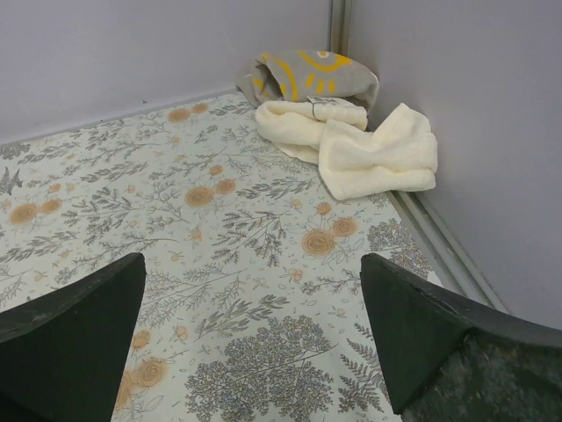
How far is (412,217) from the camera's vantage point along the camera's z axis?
51.3 cm

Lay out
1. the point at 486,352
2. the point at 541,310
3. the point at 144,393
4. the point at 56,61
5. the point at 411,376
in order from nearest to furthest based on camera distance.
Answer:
the point at 486,352, the point at 411,376, the point at 144,393, the point at 541,310, the point at 56,61

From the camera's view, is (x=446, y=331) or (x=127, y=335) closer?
(x=446, y=331)

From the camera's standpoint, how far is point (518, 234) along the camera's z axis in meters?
0.415

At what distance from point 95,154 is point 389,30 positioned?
489 millimetres

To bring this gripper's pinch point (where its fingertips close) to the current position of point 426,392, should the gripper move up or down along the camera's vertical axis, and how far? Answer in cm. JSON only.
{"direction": "down", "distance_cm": 2.5}

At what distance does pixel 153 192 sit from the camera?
544mm

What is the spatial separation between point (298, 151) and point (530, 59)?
0.982 ft

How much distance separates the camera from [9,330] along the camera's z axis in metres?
0.069

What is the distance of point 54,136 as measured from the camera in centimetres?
64.1

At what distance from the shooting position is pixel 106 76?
0.630m

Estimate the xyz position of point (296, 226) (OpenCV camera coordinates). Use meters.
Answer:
(0.018, 0.020, 0.493)

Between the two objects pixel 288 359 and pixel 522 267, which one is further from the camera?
pixel 522 267

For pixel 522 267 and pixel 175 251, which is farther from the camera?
pixel 175 251

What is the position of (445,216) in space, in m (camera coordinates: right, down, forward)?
(0.220, 0.008, 0.529)

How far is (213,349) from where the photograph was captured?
396mm

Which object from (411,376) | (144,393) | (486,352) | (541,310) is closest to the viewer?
(486,352)

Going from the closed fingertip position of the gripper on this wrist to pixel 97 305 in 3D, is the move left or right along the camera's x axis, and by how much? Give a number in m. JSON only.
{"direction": "left", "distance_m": 0.039}

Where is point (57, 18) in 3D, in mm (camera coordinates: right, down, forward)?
(-334, -288, 544)

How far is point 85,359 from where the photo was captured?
9.4 cm

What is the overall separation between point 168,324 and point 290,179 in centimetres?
25.5

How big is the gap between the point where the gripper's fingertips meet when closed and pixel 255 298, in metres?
0.294

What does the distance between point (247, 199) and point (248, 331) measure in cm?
18.9

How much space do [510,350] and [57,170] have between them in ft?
2.176

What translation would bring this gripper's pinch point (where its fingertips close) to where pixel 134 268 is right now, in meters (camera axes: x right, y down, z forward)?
(-0.041, 0.002, -0.015)

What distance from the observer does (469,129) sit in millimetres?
448

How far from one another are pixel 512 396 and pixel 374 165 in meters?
0.445
